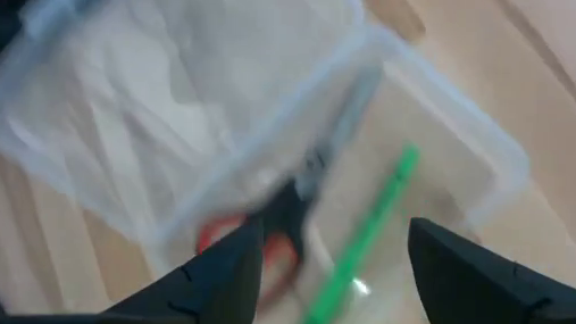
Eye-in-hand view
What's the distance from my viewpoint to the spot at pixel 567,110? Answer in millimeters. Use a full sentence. The spot at pixel 567,110 lies at roughly 209 millimeters from the camera.
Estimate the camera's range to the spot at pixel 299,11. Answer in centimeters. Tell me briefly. The depth of the spot at pixel 299,11 is 28.3 centimeters.
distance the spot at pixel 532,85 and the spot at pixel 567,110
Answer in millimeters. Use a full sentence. A string stretched from the spot at pixel 532,85 to the spot at pixel 567,110 would measure 24 millimeters.
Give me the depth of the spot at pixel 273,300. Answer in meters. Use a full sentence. The spot at pixel 273,300 has a depth from the camera of 0.251 meters.
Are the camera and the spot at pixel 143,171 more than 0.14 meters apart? Yes
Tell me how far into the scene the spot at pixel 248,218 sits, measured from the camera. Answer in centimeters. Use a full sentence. The spot at pixel 248,218 has a depth from the camera of 26.8 centimeters.
